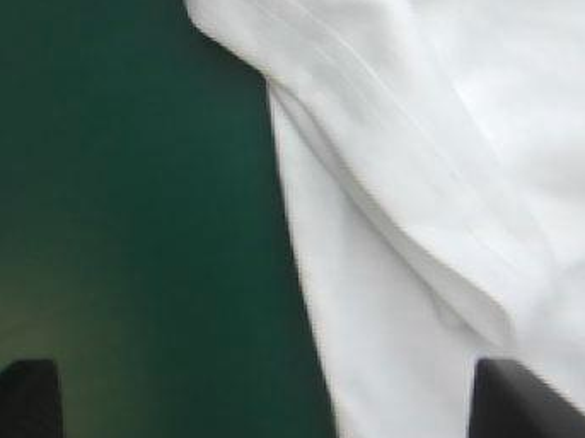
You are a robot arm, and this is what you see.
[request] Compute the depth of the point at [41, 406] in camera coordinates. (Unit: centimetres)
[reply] 10.7 cm, roughly.
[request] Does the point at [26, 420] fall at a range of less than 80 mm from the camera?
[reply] No
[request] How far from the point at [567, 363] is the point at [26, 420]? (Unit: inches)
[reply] Straight line: 7.0 in.
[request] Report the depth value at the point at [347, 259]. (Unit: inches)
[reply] Maybe 9.5 in.
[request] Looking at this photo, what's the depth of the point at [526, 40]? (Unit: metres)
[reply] Around 0.230 m.
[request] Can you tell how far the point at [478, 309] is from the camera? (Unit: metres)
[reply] It's about 0.241 m away.
